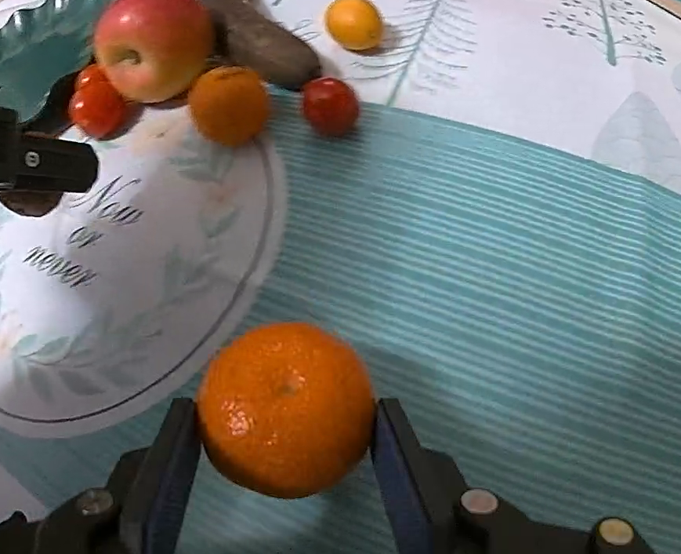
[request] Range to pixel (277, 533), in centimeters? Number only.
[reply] 13.7
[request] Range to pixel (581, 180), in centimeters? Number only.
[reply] 19.1
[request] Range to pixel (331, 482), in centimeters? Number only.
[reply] 10.8
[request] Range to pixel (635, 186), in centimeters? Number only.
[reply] 18.6
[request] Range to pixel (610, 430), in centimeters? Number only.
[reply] 14.0
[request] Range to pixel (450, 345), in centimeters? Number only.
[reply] 16.3
